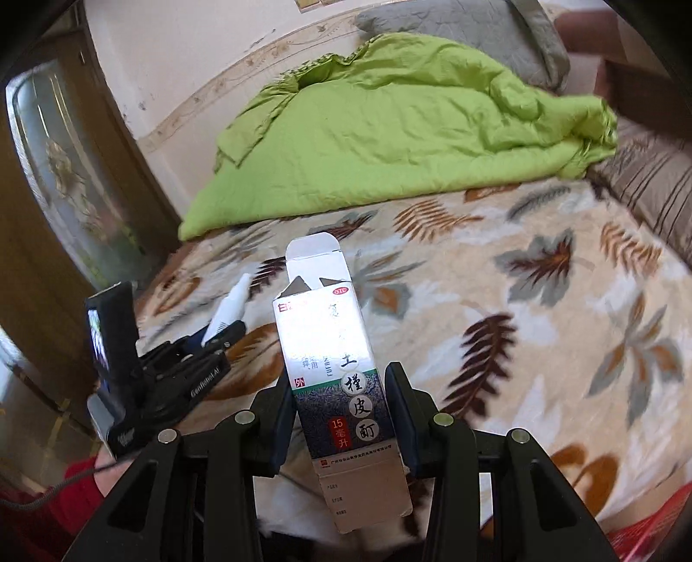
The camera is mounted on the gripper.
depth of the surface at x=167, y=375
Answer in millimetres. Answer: 170 millimetres.
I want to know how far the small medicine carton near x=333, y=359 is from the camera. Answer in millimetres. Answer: 109 millimetres.
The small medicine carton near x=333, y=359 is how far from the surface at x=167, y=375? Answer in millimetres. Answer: 151 millimetres.
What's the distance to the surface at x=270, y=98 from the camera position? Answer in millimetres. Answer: 613 millimetres.
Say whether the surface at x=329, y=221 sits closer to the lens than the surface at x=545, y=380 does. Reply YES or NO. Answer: NO.
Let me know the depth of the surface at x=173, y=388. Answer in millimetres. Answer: 154 millimetres.
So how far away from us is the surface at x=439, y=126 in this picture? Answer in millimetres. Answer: 499 millimetres.
